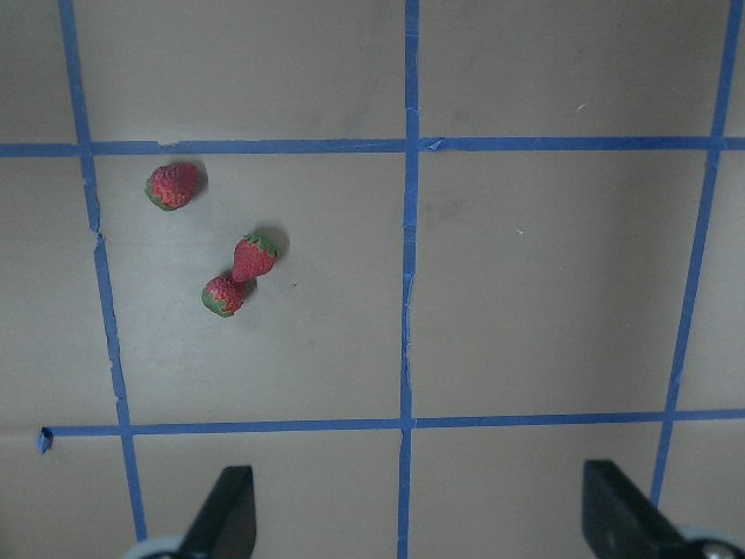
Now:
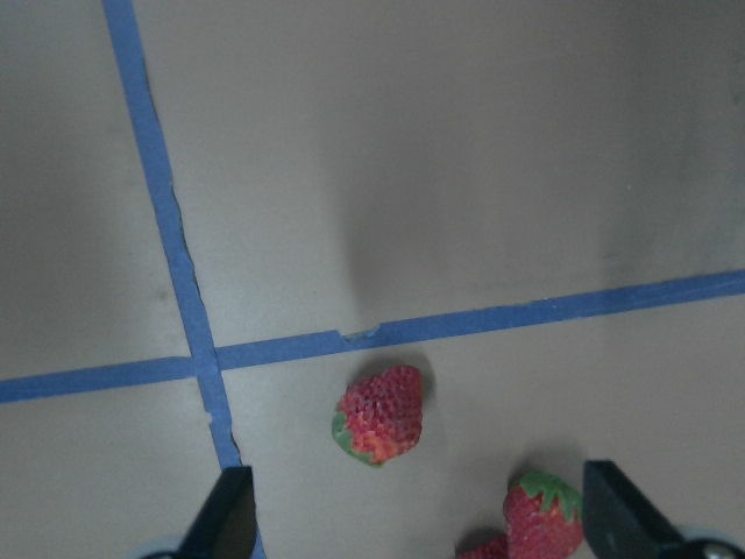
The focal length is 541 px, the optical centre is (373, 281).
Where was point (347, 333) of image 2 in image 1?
[162, 143]
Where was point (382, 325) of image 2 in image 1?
[180, 141]
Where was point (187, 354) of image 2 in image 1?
[76, 143]
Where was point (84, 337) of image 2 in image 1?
[20, 125]
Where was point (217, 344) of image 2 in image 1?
[92, 140]
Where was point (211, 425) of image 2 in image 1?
[84, 186]
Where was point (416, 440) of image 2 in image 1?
[187, 198]
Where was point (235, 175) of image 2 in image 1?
[110, 48]
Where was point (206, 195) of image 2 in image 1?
[94, 57]
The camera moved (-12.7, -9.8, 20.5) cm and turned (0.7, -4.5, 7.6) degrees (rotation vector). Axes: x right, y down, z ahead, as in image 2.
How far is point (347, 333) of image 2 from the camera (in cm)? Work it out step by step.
Same point in image 1: (162, 143)
Lens distortion: small
Corrected for the turn = (162, 143) rotated by (-0.7, 4.5, -7.6) degrees = (195, 179)
Disparity in y = 179 - 333 = -154 px
Pixels from centre = 179 - 281 = -102 px
Depth = (focal length · move down - pixels from centre · move ahead) / disparity = (541 · (-9.8) - (-102) · 20.5) / (-154) = (-5301.8 - (-2091)) / (-154) = -3210.8 / (-154) = 20.8 cm
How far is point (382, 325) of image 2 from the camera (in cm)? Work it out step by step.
Same point in image 1: (180, 141)
Lens distortion: small
Corrected for the turn = (180, 141) rotated by (-0.7, 4.5, -7.6) degrees = (211, 175)
Disparity in x = 211 - 382 = -171 px
Pixels from centre = 211 - 373 = -162 px
Depth = (focal length · move right - pixels from centre · move ahead) / disparity = (541 · (-12.7) - (-162) · 20.5) / (-171) = (-6870.7 - (-3321)) / (-171) = -3549.7 / (-171) = 20.8 cm
